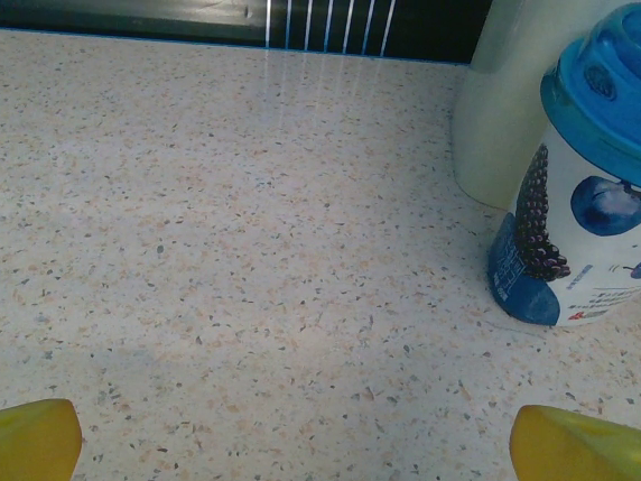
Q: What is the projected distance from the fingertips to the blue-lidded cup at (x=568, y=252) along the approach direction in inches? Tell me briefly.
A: About 3.4 in along the axis.
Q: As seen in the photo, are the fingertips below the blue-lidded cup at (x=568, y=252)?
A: Yes.
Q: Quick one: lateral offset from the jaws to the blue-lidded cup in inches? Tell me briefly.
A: Best guess: 4.1 in to the right.
